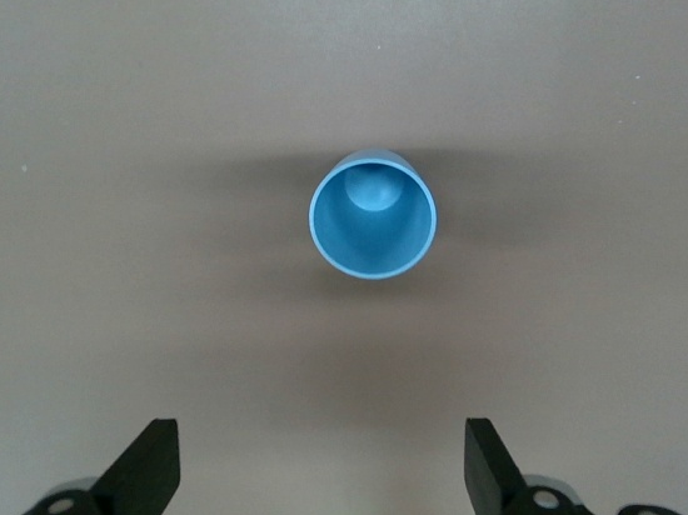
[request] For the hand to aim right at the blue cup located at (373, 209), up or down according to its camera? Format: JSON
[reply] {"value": "up"}
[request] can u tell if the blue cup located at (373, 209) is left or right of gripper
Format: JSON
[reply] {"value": "right"}
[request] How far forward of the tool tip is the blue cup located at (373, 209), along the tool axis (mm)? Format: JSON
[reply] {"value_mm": 244}
